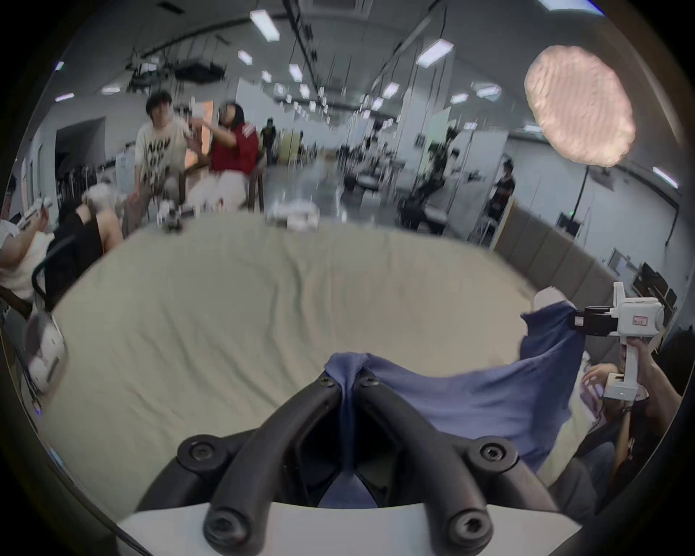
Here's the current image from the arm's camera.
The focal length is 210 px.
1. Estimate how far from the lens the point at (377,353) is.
0.389 metres
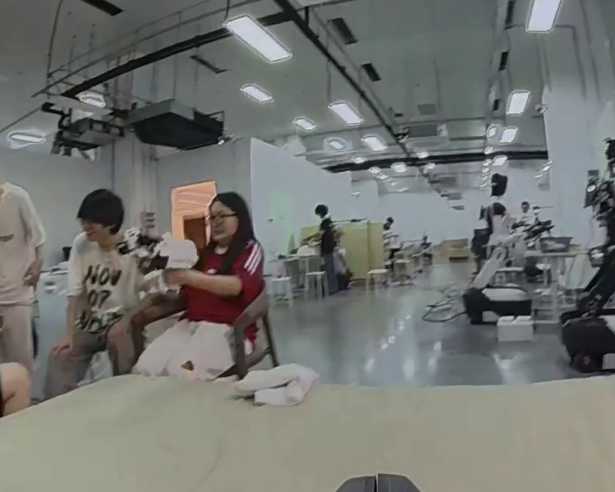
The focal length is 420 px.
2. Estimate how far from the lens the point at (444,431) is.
0.761 metres
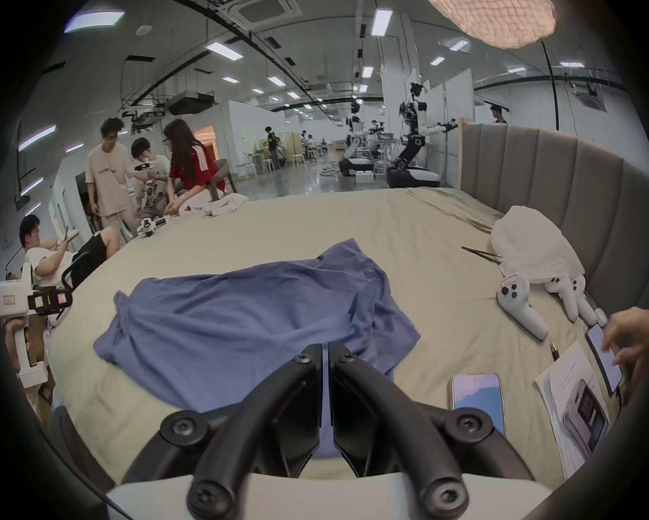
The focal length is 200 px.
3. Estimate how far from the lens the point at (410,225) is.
0.524 metres
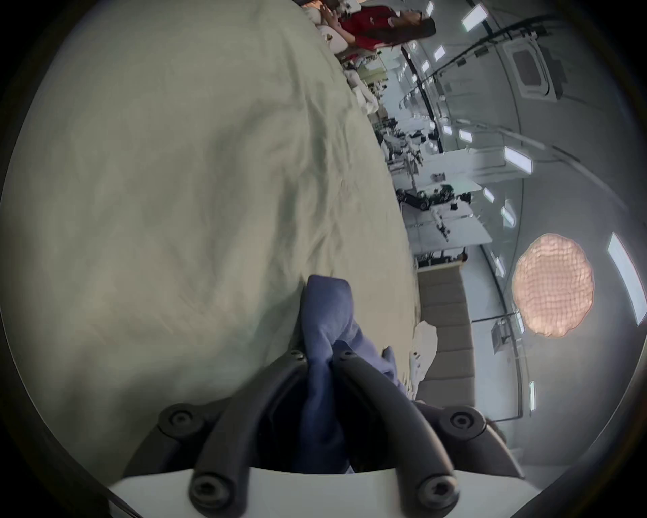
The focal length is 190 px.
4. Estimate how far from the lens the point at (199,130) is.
0.064 metres
